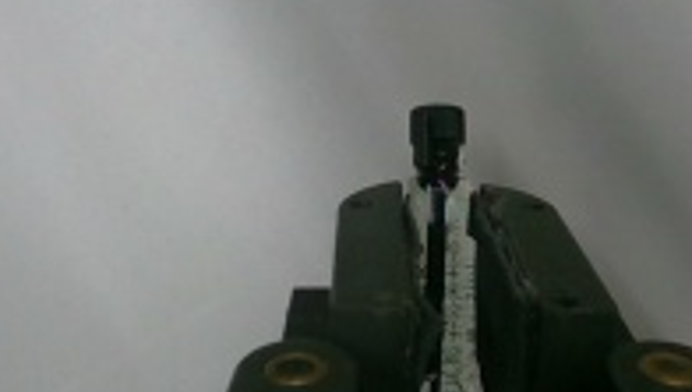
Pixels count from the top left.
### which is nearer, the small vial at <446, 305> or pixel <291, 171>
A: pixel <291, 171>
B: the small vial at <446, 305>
B: the small vial at <446, 305>

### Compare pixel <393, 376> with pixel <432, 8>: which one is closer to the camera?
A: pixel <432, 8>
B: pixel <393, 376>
B: pixel <393, 376>

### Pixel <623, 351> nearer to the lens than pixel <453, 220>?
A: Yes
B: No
A: Yes

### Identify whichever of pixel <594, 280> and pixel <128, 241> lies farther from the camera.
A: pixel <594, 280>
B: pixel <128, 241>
B: pixel <128, 241>

